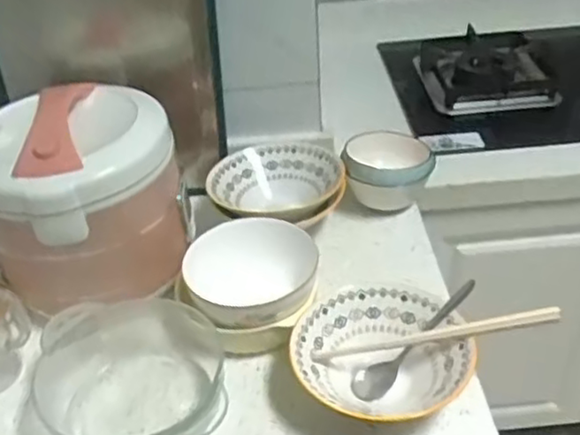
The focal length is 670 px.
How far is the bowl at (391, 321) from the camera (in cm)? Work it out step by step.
Opposite edges: (288, 352), (477, 352)
Real size parallel to the image plane ~ 19.4 cm
Size in the image = 477 - 288 = 189 px
Distance from the camera = focal length * real size / size in the image = 670 * 19.4 / 189 = 68.8 cm
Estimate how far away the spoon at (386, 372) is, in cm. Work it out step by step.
Opposite edges: (351, 385), (475, 284)
Real size parallel to the image plane ~ 16.8 cm
Size in the image = sqrt((475 - 351)**2 + (385 - 284)**2) = 160 px
Distance from the camera = focal length * real size / size in the image = 670 * 16.8 / 160 = 70.3 cm
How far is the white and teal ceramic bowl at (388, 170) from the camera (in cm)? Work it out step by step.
Opposite edges: (341, 158), (435, 158)
Real size parallel to the image plane ~ 13.2 cm
Size in the image = 435 - 341 = 94 px
Distance from the camera = focal length * real size / size in the image = 670 * 13.2 / 94 = 94.1 cm
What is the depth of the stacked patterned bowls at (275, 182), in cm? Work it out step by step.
Opposite edges: (205, 182), (344, 182)
Real size parallel to the image plane ~ 19.0 cm
Size in the image = 344 - 205 = 139 px
Distance from the camera = focal length * real size / size in the image = 670 * 19.0 / 139 = 91.6 cm
